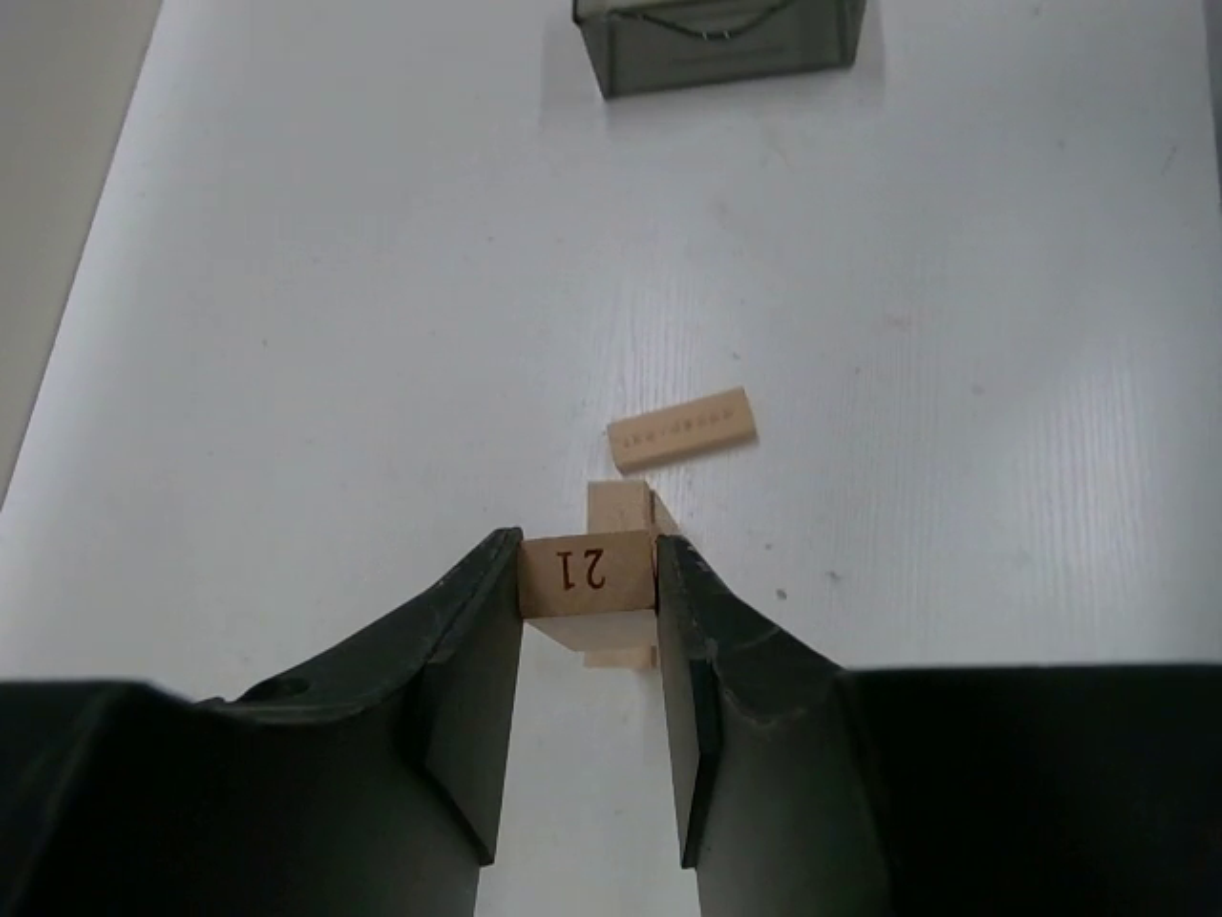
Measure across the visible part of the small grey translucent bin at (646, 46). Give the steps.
Real size ~ 15.4 cm
Opposite edges: (587, 48), (856, 48)
Size in pixels = 856 - 587 = 269 px
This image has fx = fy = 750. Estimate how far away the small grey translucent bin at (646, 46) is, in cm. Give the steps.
Distance from the camera = focal length * real size / size in pixels = 750 * 15.4 / 269 = 42.9 cm
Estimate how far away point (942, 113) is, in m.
0.419
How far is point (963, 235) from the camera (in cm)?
39.8
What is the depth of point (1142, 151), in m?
0.391
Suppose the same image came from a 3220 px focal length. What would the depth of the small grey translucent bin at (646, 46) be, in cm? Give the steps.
Distance from the camera = focal length * real size / size in pixels = 3220 * 15.4 / 269 = 184.3 cm
